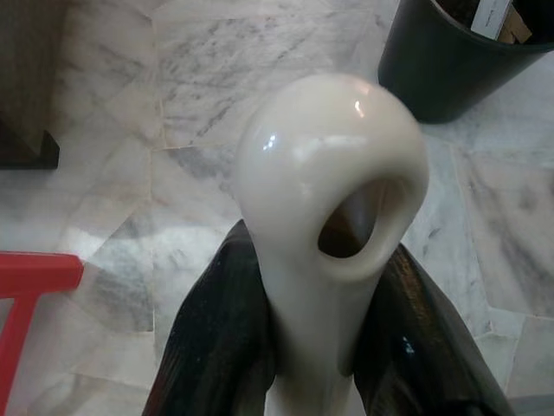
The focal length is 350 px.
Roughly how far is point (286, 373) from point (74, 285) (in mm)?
734

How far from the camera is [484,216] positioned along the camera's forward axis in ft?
2.518

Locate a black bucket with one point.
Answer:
[433, 69]

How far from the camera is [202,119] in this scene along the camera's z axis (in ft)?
2.603

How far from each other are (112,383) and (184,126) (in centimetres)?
53.4

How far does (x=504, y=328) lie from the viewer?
0.708 m

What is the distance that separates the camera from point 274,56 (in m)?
0.839

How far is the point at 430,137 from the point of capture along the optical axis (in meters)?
0.811

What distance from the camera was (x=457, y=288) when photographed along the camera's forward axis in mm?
719

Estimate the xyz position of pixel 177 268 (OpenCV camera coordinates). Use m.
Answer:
(-0.204, 0.121, 0.699)

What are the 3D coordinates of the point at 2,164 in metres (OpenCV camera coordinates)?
(-0.562, -0.087, 0.708)

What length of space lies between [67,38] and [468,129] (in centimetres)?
98.0

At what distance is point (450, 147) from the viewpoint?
80.7 cm

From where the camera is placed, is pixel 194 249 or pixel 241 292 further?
pixel 194 249

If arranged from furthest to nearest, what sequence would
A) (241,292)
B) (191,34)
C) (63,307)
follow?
(191,34) → (63,307) → (241,292)

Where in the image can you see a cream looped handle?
[324, 156]

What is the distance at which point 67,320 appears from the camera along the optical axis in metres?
0.668

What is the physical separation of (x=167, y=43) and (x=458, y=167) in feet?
2.433
